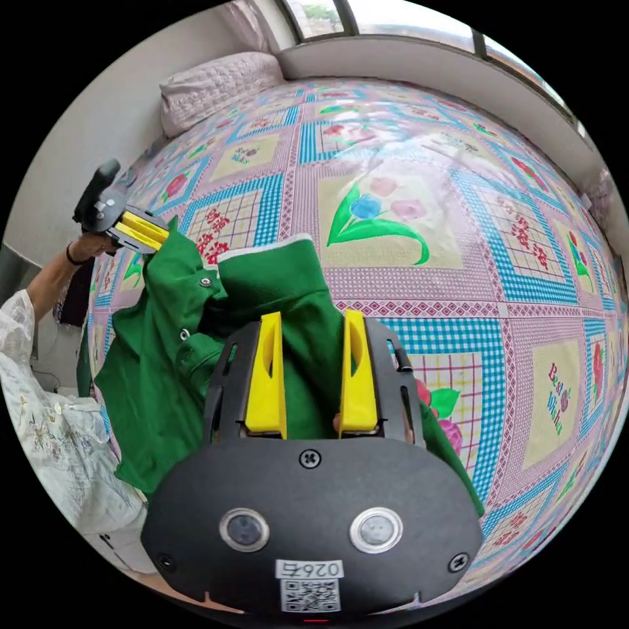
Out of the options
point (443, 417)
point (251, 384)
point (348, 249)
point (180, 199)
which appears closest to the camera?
point (251, 384)

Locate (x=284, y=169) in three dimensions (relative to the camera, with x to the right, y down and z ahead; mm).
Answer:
(-54, -267, 269)

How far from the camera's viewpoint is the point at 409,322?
0.17 metres

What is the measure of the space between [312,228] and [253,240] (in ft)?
0.27

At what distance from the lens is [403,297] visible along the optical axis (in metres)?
0.17

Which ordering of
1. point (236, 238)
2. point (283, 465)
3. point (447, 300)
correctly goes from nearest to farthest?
point (283, 465) → point (447, 300) → point (236, 238)

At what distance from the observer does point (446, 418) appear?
134 mm

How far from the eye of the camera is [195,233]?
27.1 cm

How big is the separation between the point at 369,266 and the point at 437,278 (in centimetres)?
7.6

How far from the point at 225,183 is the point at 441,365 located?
47.4cm

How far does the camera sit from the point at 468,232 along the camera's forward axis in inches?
6.80

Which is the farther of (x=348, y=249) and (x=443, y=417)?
(x=348, y=249)

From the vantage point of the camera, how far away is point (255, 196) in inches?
10.25

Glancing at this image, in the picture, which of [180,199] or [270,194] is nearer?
[270,194]

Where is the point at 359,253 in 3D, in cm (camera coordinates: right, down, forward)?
(5.0, -7.0, 19.4)

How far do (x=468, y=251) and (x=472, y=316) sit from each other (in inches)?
3.23

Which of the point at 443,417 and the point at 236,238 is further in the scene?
the point at 236,238

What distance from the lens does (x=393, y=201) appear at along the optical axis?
0.20m

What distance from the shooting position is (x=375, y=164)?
230 mm

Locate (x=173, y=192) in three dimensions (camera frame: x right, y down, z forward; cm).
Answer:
(-40.3, -35.8, 36.4)

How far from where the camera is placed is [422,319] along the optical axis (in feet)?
0.54

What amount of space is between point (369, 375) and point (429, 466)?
44 millimetres

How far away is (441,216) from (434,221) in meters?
0.02
